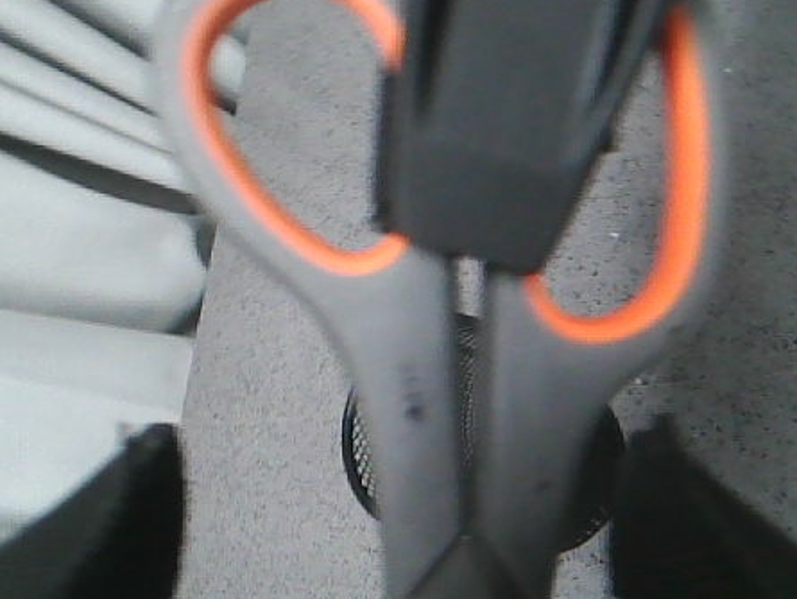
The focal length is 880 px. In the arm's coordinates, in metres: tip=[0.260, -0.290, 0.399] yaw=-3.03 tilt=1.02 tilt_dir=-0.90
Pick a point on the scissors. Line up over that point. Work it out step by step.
Scissors: at (428, 382)
Where the gripper would land: (399, 490)
Error right in the picture ~ 0.014 m
Error up in the picture ~ 0.009 m
Picture right, in the arm's axes = (cos(yaw), sin(yaw)) = (cos(-3.03), sin(-3.03)) = (-0.994, -0.111)
Picture up, in the arm's axes = (-sin(yaw), cos(yaw)) = (0.111, -0.994)
Move = error right * picture right + error up * picture up = 0.014 * (-0.994, -0.111) + 0.009 * (0.111, -0.994) = (-0.013, -0.010) m
New position = tip + move = (0.260, -0.290) + (-0.013, -0.010) = (0.247, -0.300) m
Distance to move = sqrt((-0.013)**2 + (-0.010)**2) = 0.016 m
Lined up already (within 0.02 m)? 0.016 < 0.02, so yes
